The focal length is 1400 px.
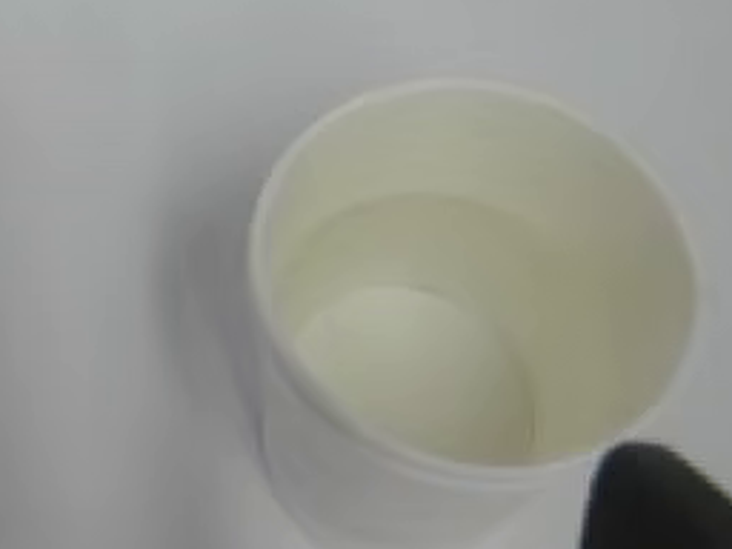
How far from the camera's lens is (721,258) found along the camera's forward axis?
34.3 centimetres

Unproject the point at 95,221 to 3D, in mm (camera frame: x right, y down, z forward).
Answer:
(-62, -12, 321)

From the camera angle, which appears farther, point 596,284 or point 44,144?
point 44,144

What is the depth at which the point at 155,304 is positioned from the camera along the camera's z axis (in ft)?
1.03

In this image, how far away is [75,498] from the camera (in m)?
0.29

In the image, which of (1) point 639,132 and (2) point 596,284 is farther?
(1) point 639,132

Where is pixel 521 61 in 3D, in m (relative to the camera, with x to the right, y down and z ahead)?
(0.040, -0.054, 0.363)

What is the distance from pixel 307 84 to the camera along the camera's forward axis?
0.35 meters

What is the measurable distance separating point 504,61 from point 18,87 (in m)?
0.12

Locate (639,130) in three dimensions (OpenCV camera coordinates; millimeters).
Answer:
(67, -36, 358)

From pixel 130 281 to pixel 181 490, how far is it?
5.0 centimetres

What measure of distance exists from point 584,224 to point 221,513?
0.10 m

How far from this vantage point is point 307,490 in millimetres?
268

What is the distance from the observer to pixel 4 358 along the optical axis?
0.30m

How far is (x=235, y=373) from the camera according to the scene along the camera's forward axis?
12.16 inches

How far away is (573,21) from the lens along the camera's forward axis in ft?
1.22

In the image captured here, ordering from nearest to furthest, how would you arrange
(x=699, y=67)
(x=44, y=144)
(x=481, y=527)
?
(x=481, y=527)
(x=44, y=144)
(x=699, y=67)

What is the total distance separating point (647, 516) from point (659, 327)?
0.14 m

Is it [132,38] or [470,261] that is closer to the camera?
[470,261]

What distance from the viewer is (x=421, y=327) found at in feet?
1.03

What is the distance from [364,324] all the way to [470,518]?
0.08 m

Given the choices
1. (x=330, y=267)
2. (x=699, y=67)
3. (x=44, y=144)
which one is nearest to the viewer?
(x=330, y=267)
